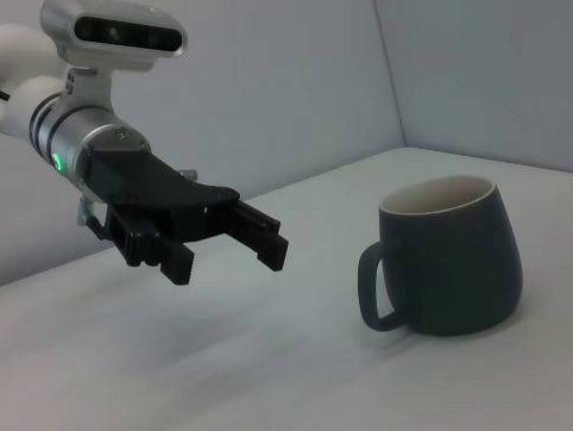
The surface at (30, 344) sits 0.642 metres from the camera.
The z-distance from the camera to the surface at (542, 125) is 0.738 metres.
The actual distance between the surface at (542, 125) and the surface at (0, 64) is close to 0.516 metres.
